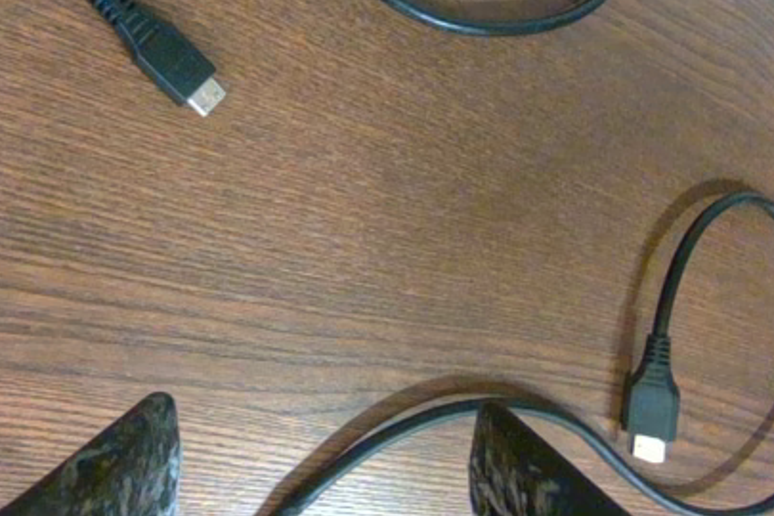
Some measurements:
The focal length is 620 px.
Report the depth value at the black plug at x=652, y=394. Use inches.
10.1in
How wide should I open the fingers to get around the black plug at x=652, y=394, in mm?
21mm
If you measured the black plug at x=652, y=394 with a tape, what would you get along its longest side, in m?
0.054m
